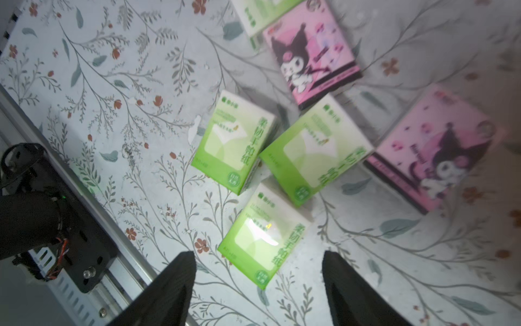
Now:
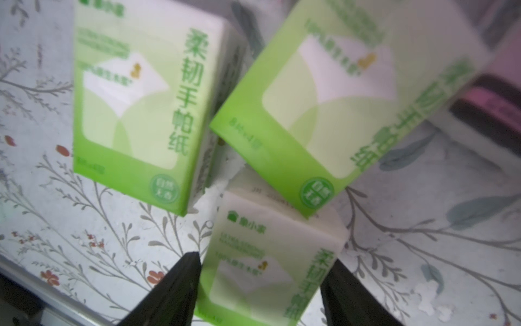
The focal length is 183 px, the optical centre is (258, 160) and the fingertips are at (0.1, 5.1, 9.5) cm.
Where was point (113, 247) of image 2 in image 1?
[180, 217]
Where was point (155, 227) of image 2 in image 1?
[210, 208]
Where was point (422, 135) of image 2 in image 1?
[363, 178]
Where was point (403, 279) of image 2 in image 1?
[357, 269]
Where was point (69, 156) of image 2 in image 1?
[175, 159]
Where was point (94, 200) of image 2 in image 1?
[179, 186]
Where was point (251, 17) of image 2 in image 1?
[284, 111]
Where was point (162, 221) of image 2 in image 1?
[215, 205]
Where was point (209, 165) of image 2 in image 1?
[252, 174]
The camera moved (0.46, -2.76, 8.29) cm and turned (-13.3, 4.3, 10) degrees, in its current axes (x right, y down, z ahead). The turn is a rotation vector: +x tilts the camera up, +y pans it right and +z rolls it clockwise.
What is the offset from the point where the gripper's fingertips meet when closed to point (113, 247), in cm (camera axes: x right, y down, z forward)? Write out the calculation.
In image 1: (180, 217)
Lens distortion: small
Without the rotation = (180, 217) rotated by (13.3, -4.3, -10) degrees = (175, 187)
Shift in x = 175 − 113 = 62 px
Pixels from centre = 175 − 258 = -83 px
Depth = (focal length × move right − pixels from centre × move ahead) ÷ shift = (183 × 0.46 − (-83) × 8.29) ÷ 62 = (84.18 − (-688.07)) ÷ 62 = 772.25 ÷ 62 = 12.5 cm
Right of the camera ≈ -9.9 cm
Down from the camera ≈ 5.6 cm
Offset = (right, down, depth) − fingertips = (-9.9, 5.6, 12.5) − (0.1, 5.1, 9.5) = (-10.0, 0.5, 3.0) cm
Is that point where the fingertips would close? no
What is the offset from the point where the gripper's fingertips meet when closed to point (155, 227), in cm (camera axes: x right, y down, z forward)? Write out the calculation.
In image 1: (210, 208)
Lens distortion: small
Without the rotation = (210, 208) rotated by (13.3, -4.3, -10) degrees = (202, 174)
Shift in y = 174 − 227 = -53 px
Pixels from centre = 174 − 160 = 14 px
Depth = (focal length × move down − pixels from centre × move ahead) ÷ shift = (183 × (-2.76) − 14 × 8.29) ÷ (-53) = (-505.08 − 116.06) ÷ (-53) = -621.14 ÷ (-53) = 11.7 cm
Right of the camera ≈ -6.6 cm
Down from the camera ≈ 4.0 cm
Offset = (right, down, depth) − fingertips = (-6.6, 4.0, 11.7) − (0.1, 5.1, 9.5) = (-6.7, -1.1, 2.2) cm
Is that point where the fingertips would close? no
